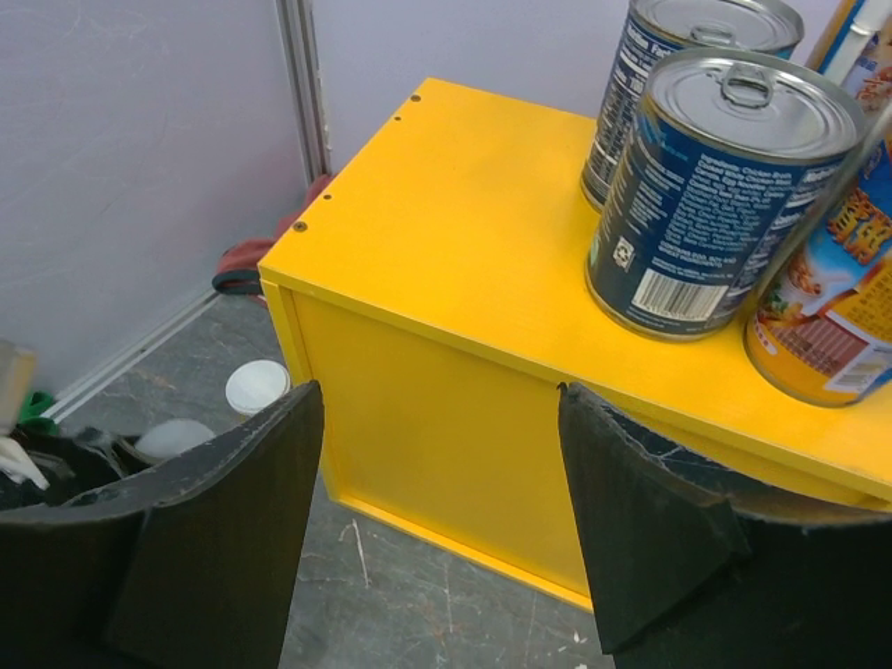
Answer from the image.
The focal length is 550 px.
For the tin @ (742, 135) to get to the yellow box @ (428, 293), it must be dragged across the image to the left.
Vertical direction in the photo, the tin @ (742, 135) to the yellow box @ (428, 293): down.
